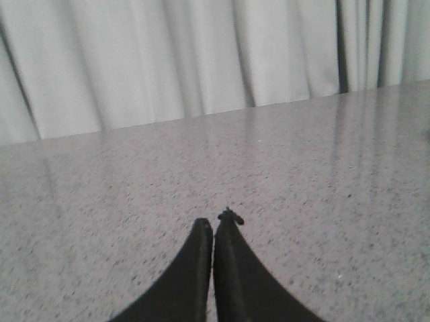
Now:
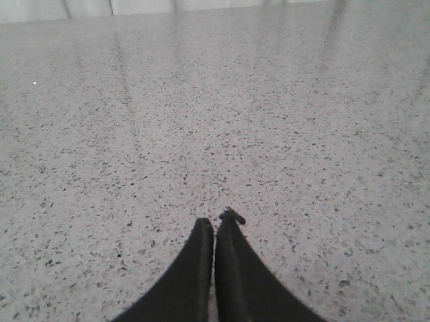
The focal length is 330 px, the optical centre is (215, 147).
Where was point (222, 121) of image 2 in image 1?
[149, 245]
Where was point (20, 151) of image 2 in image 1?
out of view
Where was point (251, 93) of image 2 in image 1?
[176, 211]
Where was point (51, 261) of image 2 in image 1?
out of view
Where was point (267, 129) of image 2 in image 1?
hidden
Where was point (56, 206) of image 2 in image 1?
out of view
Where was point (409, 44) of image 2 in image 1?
[305, 147]
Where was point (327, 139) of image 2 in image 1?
hidden
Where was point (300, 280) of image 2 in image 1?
out of view
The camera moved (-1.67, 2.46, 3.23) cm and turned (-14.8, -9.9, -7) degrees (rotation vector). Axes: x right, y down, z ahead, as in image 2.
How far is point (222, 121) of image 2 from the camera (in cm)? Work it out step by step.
Match in image 1: (149, 245)
Lens distortion: small
With the camera's turn undone = (149, 245) rotated by (14.8, 9.9, 7) degrees = (203, 151)
Parallax in y = 151 - 121 = 30 px
Pixels from centre = 151 - 147 = 4 px
Depth = (focal length * move down - pixels from centre * move ahead) / parallax = (330 * 2.46 - 4 * 3.23) / 30 = (811.8 - 12.92) / 30 = 798.88 / 30 = 26.6 cm
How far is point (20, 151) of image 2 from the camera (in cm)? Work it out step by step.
Match in image 1: out of view, so can't triangulate
Estimated depth: about 24.0 cm
